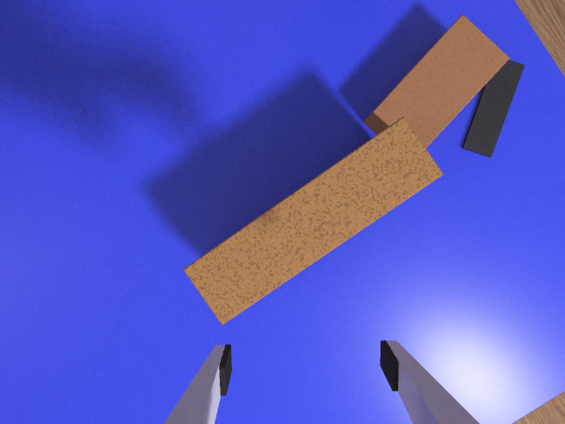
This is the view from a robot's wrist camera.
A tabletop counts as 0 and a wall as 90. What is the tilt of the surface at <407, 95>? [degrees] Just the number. 0
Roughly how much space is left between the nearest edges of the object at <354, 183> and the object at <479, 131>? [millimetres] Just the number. 65
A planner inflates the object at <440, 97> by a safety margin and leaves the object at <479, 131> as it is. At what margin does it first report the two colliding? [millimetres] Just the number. 4
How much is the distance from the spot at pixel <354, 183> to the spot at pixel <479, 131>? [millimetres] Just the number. 173
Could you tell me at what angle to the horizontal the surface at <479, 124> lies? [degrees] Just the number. 0
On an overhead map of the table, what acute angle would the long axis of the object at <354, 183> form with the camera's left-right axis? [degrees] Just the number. 35
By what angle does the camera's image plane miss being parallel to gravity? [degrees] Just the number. 87
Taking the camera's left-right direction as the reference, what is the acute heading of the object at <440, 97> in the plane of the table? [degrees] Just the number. 47
